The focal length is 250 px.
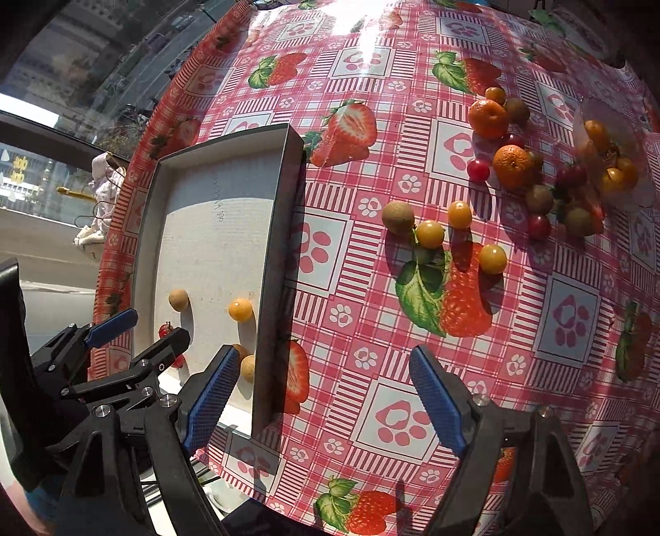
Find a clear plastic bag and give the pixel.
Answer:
(610, 156)

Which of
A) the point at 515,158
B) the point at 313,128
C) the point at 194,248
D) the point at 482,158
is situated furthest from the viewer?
the point at 194,248

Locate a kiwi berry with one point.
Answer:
[398,217]

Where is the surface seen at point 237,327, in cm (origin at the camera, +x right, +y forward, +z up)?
(-8.5, 23.6, -4.6)

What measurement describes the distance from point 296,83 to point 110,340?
343mm

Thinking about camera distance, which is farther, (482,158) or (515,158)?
(482,158)

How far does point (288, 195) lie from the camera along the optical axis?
213mm

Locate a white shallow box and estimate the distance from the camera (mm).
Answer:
(280, 230), 209 mm

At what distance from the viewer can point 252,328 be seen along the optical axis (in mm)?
231

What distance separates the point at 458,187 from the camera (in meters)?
0.182

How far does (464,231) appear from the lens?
0.179 m

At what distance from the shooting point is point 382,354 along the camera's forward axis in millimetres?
194

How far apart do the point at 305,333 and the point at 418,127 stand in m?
0.218

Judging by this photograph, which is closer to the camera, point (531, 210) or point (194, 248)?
point (531, 210)

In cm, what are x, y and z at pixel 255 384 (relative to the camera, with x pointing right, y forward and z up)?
(-5.6, 19.2, -8.4)

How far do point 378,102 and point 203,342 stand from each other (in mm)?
316

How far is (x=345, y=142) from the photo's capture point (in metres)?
0.217

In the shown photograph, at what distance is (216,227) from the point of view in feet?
0.828

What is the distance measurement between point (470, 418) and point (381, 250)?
0.504 feet

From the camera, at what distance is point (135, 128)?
83.32 inches
